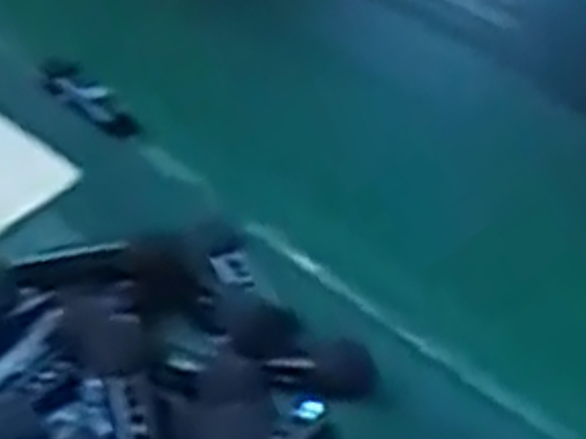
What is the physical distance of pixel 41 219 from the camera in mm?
572

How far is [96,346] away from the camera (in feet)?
1.572

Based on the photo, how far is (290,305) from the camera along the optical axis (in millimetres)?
487

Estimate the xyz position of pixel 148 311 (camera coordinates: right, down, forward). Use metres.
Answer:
(-0.054, 0.035, 0.479)

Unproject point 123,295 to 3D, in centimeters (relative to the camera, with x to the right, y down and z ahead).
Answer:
(-6.4, 2.9, 48.8)

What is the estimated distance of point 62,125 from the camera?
0.635m

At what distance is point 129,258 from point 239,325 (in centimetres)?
5.2

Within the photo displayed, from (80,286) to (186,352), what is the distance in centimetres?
5.7

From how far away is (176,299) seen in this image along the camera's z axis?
477mm

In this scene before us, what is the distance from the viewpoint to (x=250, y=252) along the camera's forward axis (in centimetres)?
51.1

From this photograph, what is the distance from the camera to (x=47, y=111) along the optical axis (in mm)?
641

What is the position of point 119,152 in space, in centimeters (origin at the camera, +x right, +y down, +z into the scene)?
(-7.9, -3.0, 60.1)

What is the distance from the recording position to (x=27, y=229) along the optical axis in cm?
57.0

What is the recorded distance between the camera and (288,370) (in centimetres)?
44.8
